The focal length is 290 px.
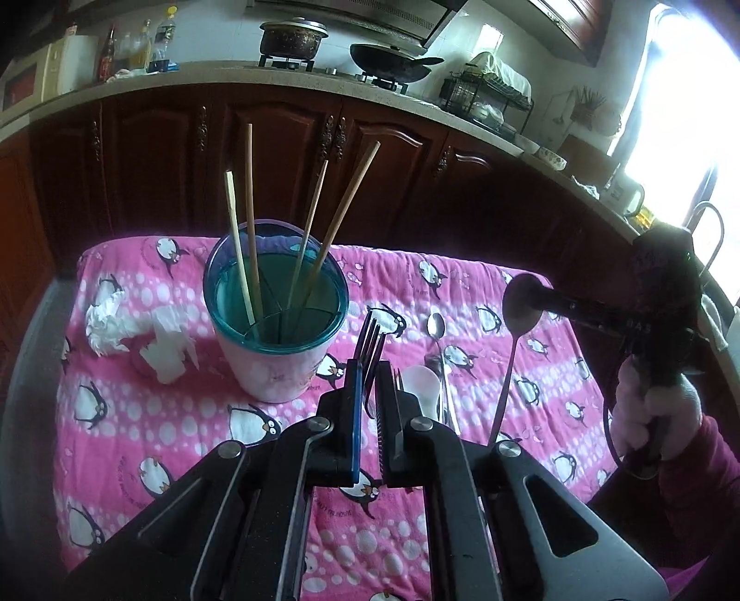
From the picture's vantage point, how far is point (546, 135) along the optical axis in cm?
129.0

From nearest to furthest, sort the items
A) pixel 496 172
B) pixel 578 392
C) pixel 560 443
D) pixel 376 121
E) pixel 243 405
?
pixel 243 405
pixel 560 443
pixel 578 392
pixel 376 121
pixel 496 172

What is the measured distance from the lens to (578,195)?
0.763 meters

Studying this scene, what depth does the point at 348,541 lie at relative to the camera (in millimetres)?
186

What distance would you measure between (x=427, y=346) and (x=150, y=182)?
0.970 metres

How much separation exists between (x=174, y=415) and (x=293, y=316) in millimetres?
162

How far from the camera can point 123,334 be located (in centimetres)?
22.0

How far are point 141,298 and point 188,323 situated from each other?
0.242 feet

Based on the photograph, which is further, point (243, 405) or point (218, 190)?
point (218, 190)

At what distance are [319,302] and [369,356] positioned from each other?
14.4 cm

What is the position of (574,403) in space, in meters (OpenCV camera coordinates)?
(0.360, 0.175, 0.372)

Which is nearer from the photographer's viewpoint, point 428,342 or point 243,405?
point 243,405

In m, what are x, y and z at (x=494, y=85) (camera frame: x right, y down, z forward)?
(0.653, -1.102, 1.021)

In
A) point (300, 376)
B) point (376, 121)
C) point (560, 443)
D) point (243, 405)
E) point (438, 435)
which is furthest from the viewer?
point (376, 121)

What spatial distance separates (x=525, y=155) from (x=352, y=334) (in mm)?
1141

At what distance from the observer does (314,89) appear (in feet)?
2.174

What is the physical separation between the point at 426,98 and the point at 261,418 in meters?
1.626

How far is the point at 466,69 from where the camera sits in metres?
1.082

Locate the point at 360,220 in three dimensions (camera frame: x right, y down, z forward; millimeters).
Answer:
(-19, -320, 1078)

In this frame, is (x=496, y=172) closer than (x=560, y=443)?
No

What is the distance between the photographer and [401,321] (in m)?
0.403

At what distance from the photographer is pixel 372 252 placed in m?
0.412

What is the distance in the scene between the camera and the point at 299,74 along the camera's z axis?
0.604 meters
